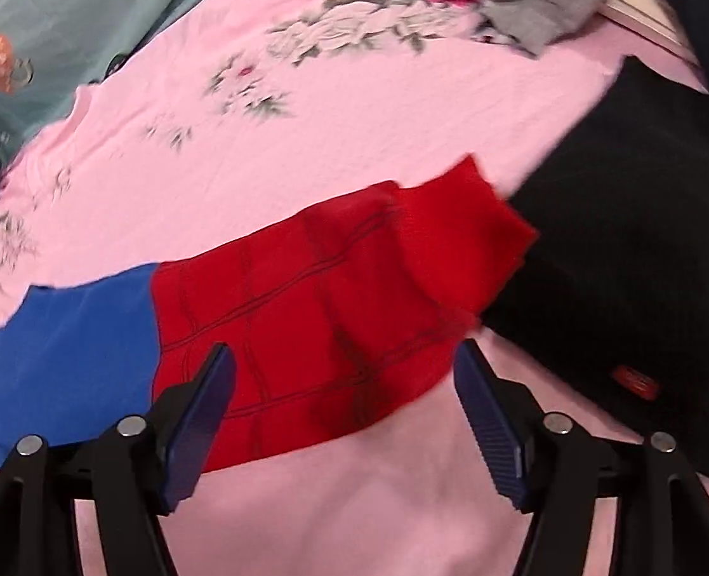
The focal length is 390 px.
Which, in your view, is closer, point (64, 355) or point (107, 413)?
point (107, 413)

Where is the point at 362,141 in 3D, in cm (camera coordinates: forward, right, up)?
(26.6, 0.6, 10.4)

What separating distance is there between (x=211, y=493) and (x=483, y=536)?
0.130 meters

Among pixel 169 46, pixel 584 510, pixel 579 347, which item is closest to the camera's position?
pixel 584 510

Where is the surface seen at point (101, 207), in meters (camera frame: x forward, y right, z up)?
(0.358, -0.278, 0.081)

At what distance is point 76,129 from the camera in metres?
0.475

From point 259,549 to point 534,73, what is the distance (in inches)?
14.12

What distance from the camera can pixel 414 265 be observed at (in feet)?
0.480

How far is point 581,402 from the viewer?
13.7 cm

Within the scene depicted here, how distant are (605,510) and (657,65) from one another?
1.122 ft

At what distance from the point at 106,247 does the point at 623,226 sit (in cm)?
39.8

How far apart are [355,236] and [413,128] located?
0.435 feet

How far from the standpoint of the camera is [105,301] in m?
0.266

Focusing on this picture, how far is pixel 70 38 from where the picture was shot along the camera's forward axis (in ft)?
1.407

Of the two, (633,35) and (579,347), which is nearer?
(579,347)

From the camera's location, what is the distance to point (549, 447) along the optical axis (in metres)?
0.070

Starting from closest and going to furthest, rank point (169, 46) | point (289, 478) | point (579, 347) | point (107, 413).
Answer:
point (579, 347), point (289, 478), point (107, 413), point (169, 46)

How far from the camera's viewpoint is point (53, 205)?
1.359 feet

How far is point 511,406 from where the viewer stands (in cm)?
8.3

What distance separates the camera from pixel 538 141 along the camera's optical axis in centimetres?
21.8

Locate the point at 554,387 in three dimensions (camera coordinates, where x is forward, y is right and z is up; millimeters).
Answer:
(146, 83, -43)

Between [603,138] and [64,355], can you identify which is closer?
[603,138]

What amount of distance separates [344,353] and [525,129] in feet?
0.612
